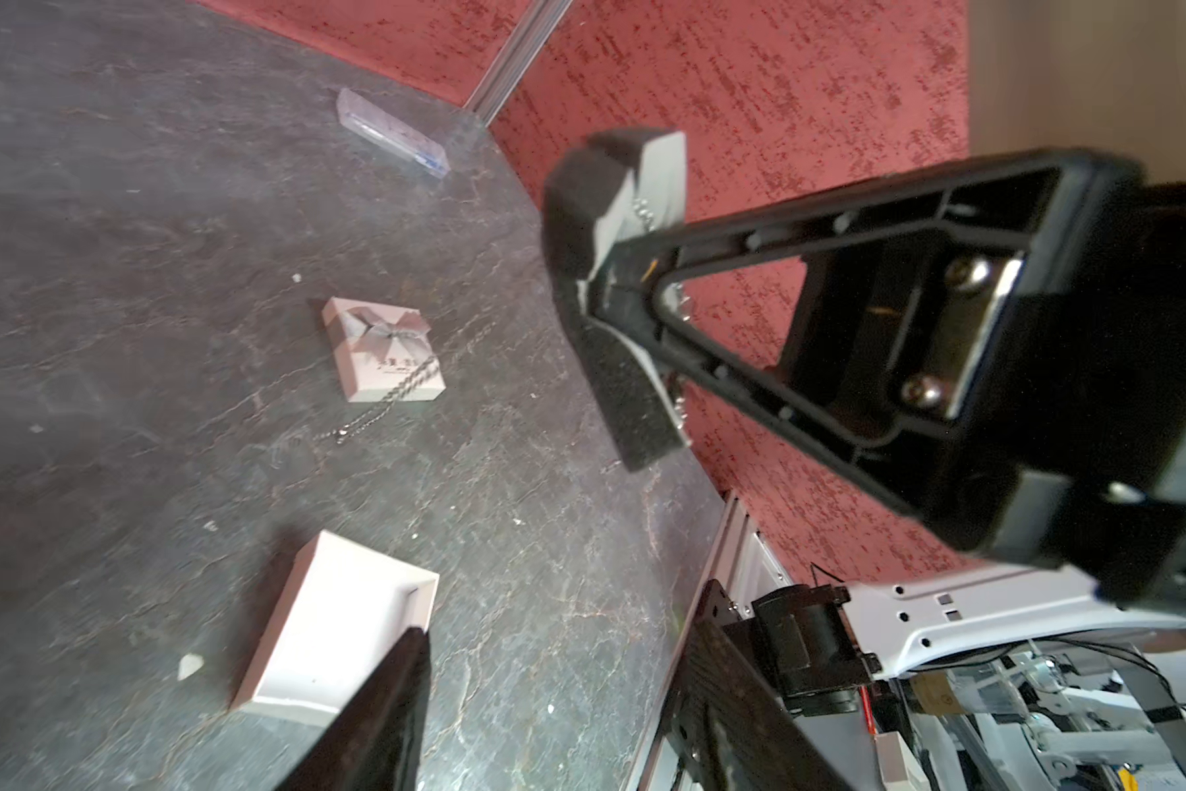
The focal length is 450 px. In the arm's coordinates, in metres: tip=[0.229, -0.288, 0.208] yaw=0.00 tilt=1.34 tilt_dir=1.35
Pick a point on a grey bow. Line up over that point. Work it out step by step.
Grey bow: at (364, 327)
Where the gripper would land: (258, 758)
Gap right in the picture ≈ -0.037 m, after correcting for the viewing angle (in raw pixels, the point is right of the landing spot)
Gap up in the picture ≈ 0.233 m
Picture right, in the arm's axes = (cos(yaw), sin(yaw)) = (cos(0.00), sin(0.00)) = (1.000, 0.000)
Picture up, in the arm's axes = (-sin(yaw), cos(yaw)) = (0.000, 1.000)
Move = gap right · picture right + gap up · picture up = -0.037 · (1.000, 0.000) + 0.233 · (0.000, 1.000) = (-0.037, 0.233) m
Target = tip + move = (0.229, -0.288) + (-0.037, 0.233) = (0.192, -0.055) m
Distance to move = √((-0.037)² + 0.233²) = 0.236 m
Lined up before the move (within 0.02 m)? 0.236 ≥ 0.02, so no
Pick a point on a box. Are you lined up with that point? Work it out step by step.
Box: at (356, 597)
Where the gripper would land: (258, 758)
Gap right in the picture ≈ 0.022 m
Gap up in the picture ≈ 0.072 m
Picture right, in the arm's axes = (cos(yaw), sin(yaw)) = (cos(0.00), sin(0.00)) = (1.000, 0.000)
Picture up, in the arm's axes = (-sin(yaw), cos(yaw)) = (0.000, 1.000)
Move = gap right · picture right + gap up · picture up = 0.022 · (1.000, 0.000) + 0.072 · (0.000, 1.000) = (0.022, 0.072) m
Target = tip + move = (0.229, -0.288) + (0.022, 0.072) = (0.251, -0.216) m
Distance to move = √(0.022² + 0.072²) = 0.075 m
Lined up (within 0.02 m)? 0.075 ≥ 0.02, so no
